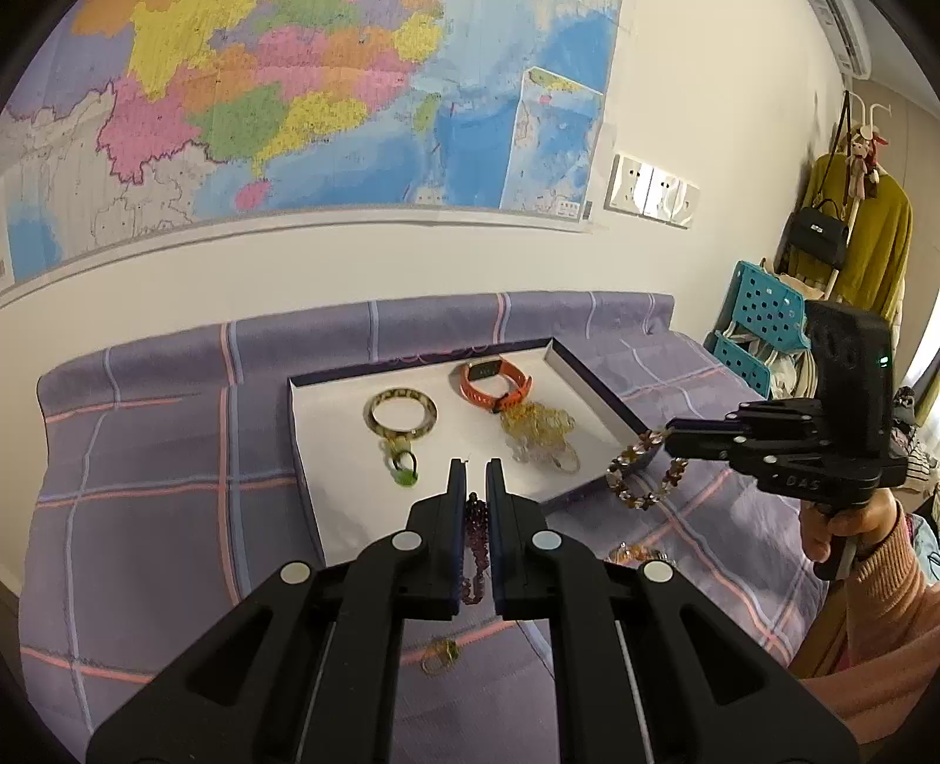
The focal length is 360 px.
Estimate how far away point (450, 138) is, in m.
0.32
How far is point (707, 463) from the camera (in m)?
0.33
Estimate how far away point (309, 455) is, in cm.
26.5
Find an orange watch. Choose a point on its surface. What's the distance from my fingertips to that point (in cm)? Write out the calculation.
Where the fingertips would meet: at (471, 473), depth ~ 13.1 cm
Orange watch: at (484, 369), depth ~ 37.5 cm
Ahead = object depth - fingertip depth = 37.5 - 13.1 = 24.4 cm
Right of the fingertips ~ 1.4 cm
Down from the fingertips ~ -4.5 cm
Straight-line distance = sqrt(ahead**2 + right**2 + down**2) = sqrt(24.4**2 + 1.4**2 + (-4.5)**2) = 24.9 cm
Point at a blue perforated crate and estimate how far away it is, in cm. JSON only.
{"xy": [726, 351], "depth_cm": 82.8}
